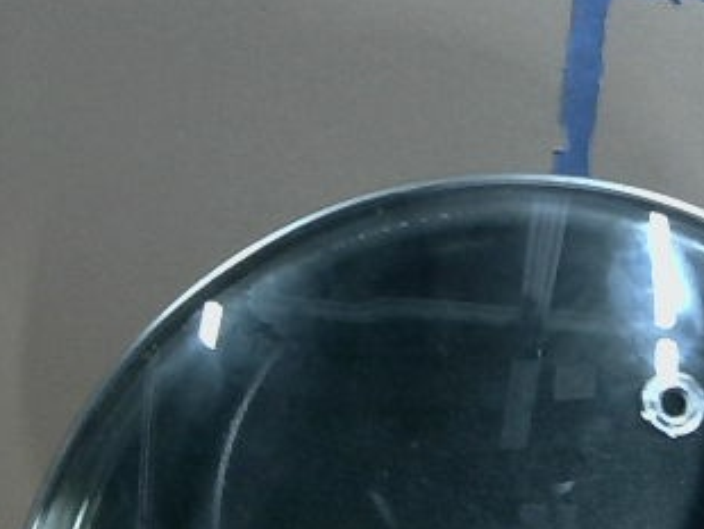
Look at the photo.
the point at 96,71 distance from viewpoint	11 in
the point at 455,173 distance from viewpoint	11 in
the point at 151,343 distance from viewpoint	9 in
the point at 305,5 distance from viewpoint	11 in
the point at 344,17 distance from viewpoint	11 in
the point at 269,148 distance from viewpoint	11 in
